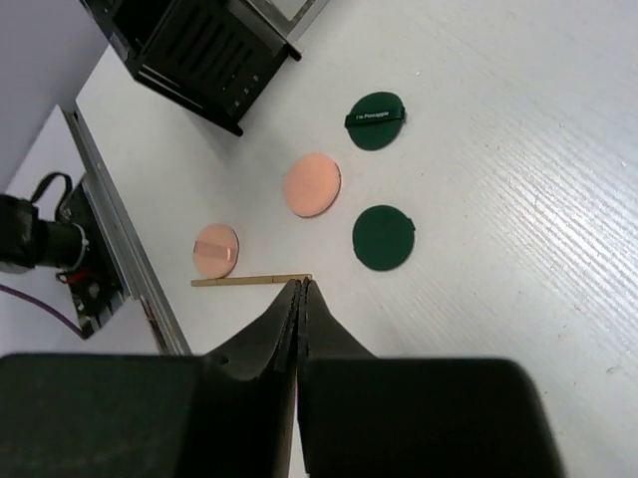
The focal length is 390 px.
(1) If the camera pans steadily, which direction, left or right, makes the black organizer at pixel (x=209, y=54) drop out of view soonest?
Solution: right
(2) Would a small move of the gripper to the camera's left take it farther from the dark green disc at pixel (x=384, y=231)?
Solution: yes
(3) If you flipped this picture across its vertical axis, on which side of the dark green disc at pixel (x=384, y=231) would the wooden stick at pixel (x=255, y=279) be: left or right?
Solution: right
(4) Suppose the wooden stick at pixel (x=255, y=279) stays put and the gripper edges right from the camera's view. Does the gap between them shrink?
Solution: no
